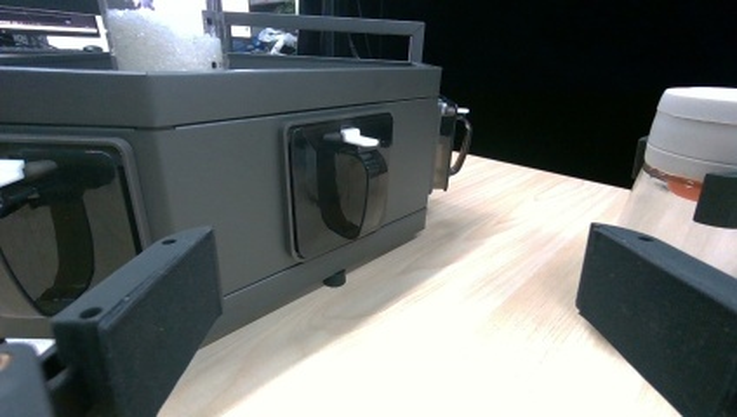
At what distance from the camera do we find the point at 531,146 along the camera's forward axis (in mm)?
1070

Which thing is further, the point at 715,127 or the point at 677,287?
the point at 715,127

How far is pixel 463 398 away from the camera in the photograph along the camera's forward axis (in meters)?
0.177

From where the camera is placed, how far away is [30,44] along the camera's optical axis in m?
1.569

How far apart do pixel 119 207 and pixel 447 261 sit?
22.5 cm

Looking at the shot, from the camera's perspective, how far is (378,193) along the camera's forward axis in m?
0.218

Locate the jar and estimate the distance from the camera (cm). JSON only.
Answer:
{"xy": [696, 138], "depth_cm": 16.4}

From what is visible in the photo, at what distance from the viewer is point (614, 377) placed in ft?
0.631

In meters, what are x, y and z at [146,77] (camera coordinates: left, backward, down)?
(0.082, -0.141, -0.049)

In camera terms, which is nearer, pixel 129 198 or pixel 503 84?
pixel 129 198

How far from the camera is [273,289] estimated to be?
0.732ft

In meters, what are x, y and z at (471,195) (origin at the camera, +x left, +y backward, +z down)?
(-0.128, -0.455, -0.015)

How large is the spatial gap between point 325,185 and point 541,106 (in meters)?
0.990

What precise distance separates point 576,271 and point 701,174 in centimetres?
14.3

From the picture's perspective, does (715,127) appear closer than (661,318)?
No

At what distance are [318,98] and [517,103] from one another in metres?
1.004

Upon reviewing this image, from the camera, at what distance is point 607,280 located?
84 millimetres

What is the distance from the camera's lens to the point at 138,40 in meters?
0.185
